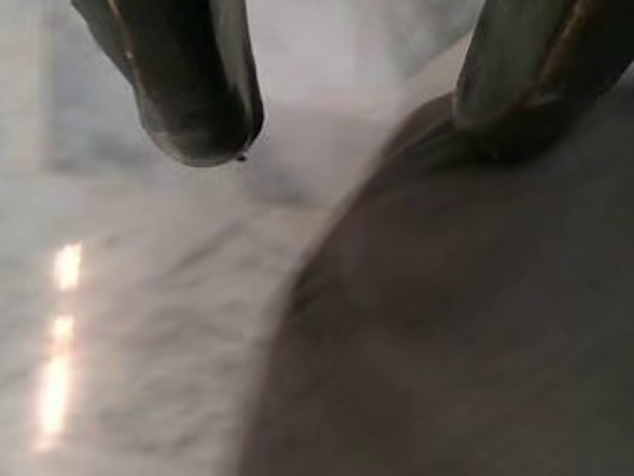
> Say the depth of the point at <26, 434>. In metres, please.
Around 0.850 metres.
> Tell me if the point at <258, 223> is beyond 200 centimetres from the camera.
No.
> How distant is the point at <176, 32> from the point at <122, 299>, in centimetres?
Around 73.8 centimetres.
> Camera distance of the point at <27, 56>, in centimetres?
Around 70.5 centimetres.
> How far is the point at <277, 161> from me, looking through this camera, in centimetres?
Around 64.8 centimetres.
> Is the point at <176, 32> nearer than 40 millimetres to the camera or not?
No.
